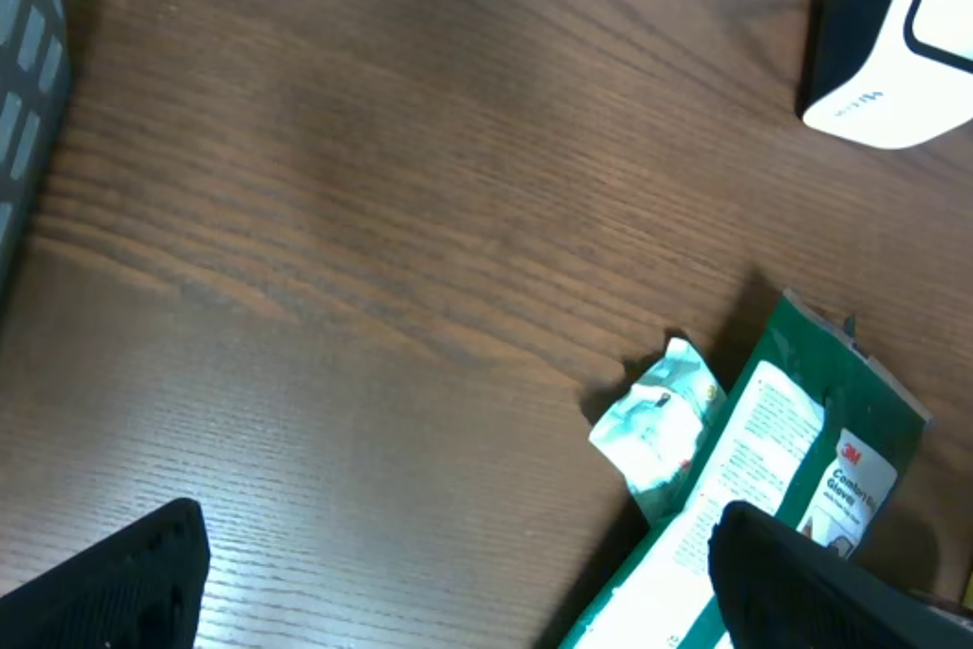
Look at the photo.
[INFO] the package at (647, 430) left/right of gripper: right
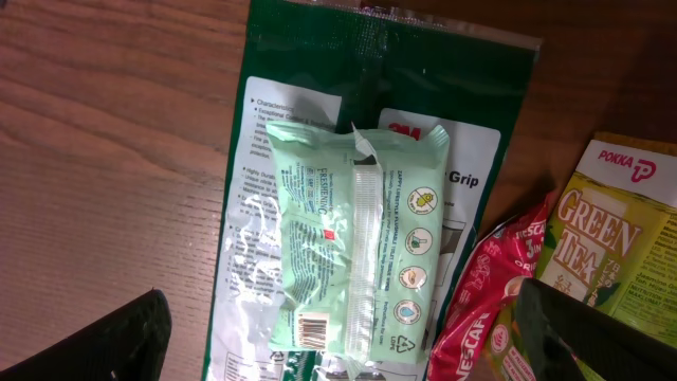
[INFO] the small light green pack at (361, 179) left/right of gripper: right
